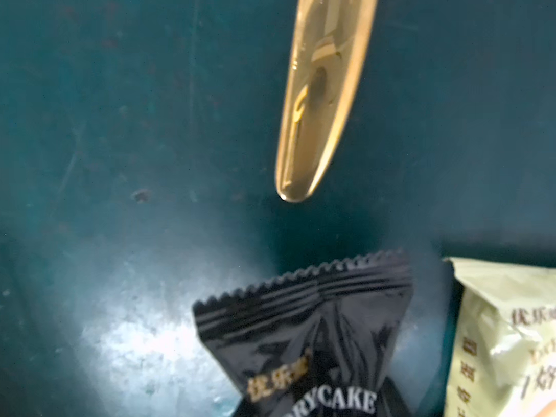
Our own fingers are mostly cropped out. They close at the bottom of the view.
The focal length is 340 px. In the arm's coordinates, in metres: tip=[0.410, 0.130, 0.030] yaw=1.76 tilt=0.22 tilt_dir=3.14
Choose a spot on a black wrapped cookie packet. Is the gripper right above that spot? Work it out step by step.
Black wrapped cookie packet: pixel (307, 347)
Going straight down, the gripper lands at: (325, 407)
Error right in the picture ≈ -0.006 m
Error up in the picture ≈ 0.027 m
Picture right, in the arm's axes = (cos(yaw), sin(yaw)) = (cos(1.76), sin(1.76)) = (-0.188, 0.982)
Picture up, in the arm's axes = (-sin(yaw), cos(yaw)) = (-0.982, -0.188)
Move = error right × picture right + error up × picture up = -0.006 × (-0.188, 0.982) + 0.027 × (-0.982, -0.188) = (-0.025, -0.011) m
Target = tip + move = (0.410, 0.130) + (-0.025, -0.011) = (0.385, 0.119) m
Length of the move = √((-0.025)² + (-0.011)²) = 0.027 m
Lined up (within 0.02 m)? 0.027 ≥ 0.02, so no
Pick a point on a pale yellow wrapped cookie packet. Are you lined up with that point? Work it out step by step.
Pale yellow wrapped cookie packet: pixel (540, 383)
Going straight down, the gripper lands at: (325, 407)
Error right in the picture ≈ 0.060 m
Error up in the picture ≈ 0.006 m
Picture right, in the arm's axes = (cos(yaw), sin(yaw)) = (cos(1.76), sin(1.76)) = (-0.188, 0.982)
Picture up, in the arm's axes = (-sin(yaw), cos(yaw)) = (-0.982, -0.188)
Move = error right × picture right + error up × picture up = 0.060 × (-0.188, 0.982) + 0.006 × (-0.982, -0.188) = (-0.017, 0.058) m
Target = tip + move = (0.410, 0.130) + (-0.017, 0.058) = (0.393, 0.188) m
Length of the move = √((-0.017)² + 0.058²) = 0.060 m
Lined up (within 0.02 m)? 0.060 ≥ 0.02, so no
